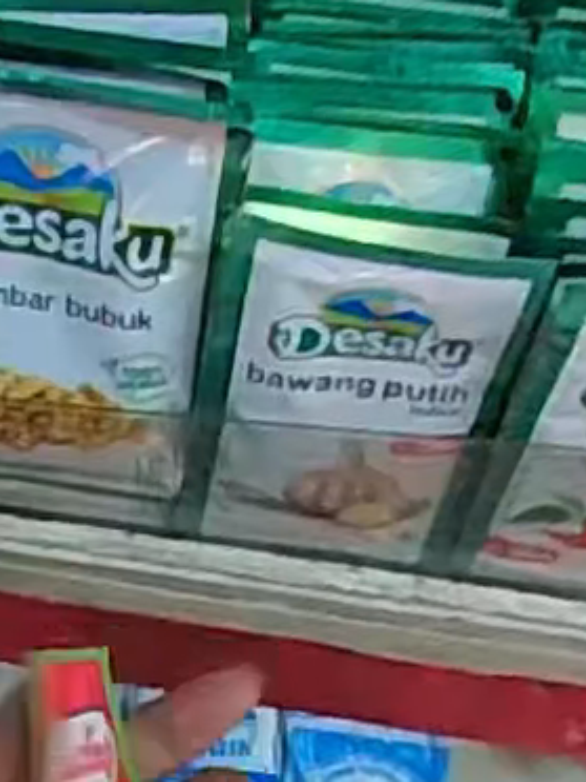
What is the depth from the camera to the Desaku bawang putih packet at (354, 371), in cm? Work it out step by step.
Edges: (210, 342), (507, 387)
Actual span parallel to the image plane ≈ 6.8 cm
Span in pixels = sqrt((507 - 210)^2 + (387 - 342)^2) = 300 px
Focal length ≈ 1350 px
Depth = focal length * actual span / span in pixels = 1350 * 6.8 / 300 = 30.6 cm
